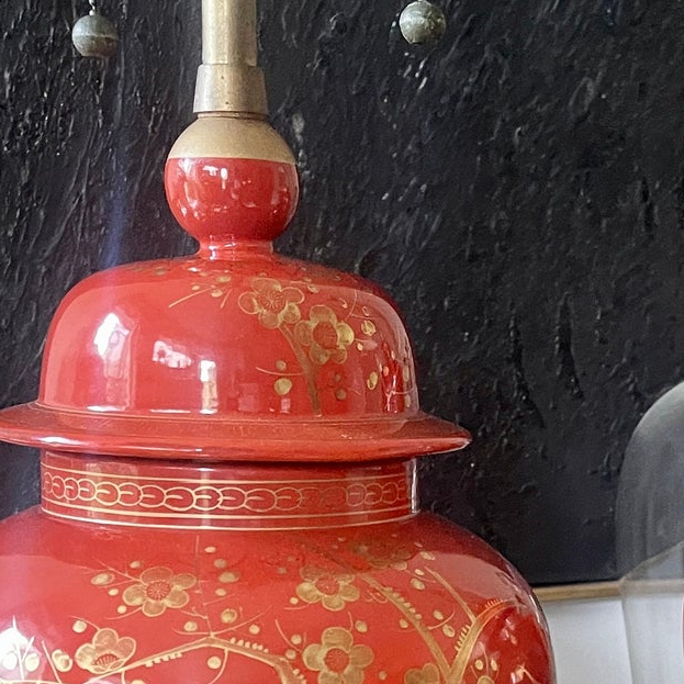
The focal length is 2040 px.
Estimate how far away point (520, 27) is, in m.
1.012
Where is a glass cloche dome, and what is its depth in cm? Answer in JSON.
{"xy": [656, 559], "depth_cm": 107.2}
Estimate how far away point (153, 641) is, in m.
0.614
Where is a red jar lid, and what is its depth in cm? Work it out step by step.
Pixel: (228, 338)
Endpoints: (51, 329), (410, 343)
Size in pixels = sqrt((410 - 51)^2 + (343 - 329)^2) = 359 px
Physical size ≈ 11.4 cm
Depth = focal length * physical size / size in pixels = 2040 * 11.4 / 359 = 64.8 cm
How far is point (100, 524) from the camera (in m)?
0.649
